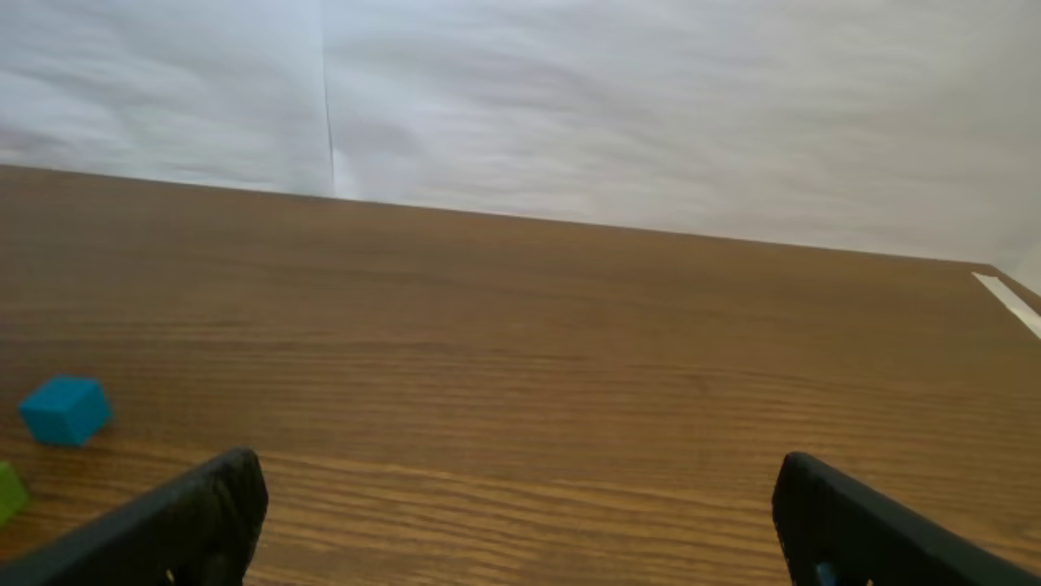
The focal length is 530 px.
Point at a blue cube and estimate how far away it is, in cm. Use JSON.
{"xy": [67, 412], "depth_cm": 29.1}
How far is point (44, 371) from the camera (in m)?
0.35
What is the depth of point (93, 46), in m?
0.56
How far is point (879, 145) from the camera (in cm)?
58.1
